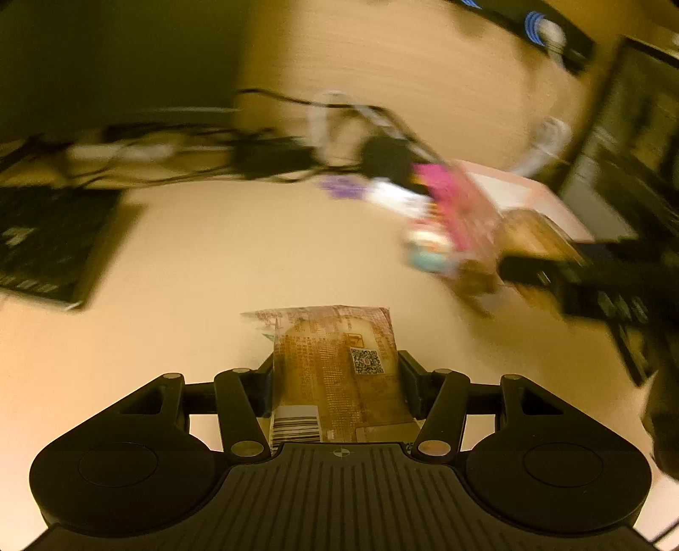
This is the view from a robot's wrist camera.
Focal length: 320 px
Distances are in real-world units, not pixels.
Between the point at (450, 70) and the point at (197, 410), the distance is 49.2 centimeters.
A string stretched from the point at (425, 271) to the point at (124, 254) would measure 29.3 centimeters.
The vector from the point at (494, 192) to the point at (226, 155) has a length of 41.1 centimeters.
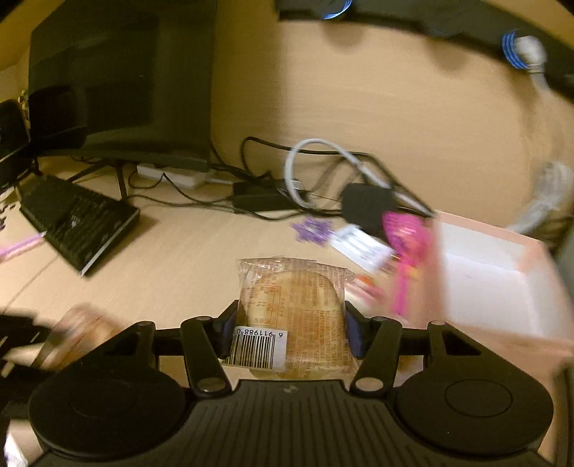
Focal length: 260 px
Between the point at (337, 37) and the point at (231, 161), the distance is 29.1 centimeters.
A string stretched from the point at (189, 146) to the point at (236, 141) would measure 14.5 centimeters.
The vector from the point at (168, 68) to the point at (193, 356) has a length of 35.0 centimeters.
